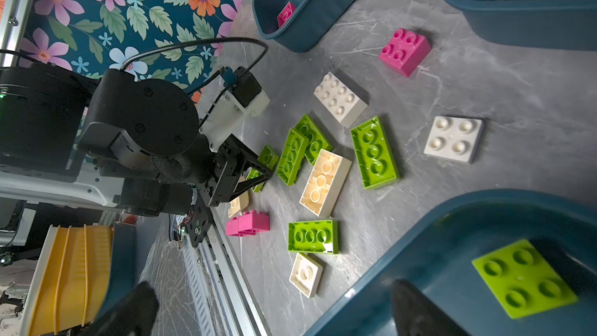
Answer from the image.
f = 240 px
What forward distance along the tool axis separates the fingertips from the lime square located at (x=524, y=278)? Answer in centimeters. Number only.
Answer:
2.8
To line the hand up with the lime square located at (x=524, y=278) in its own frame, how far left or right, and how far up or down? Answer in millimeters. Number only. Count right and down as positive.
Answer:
+144, +31
